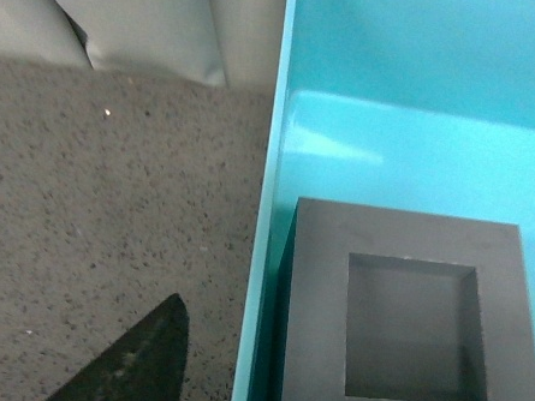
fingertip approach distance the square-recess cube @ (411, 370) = 3.8 centimetres
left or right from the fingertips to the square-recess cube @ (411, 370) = right
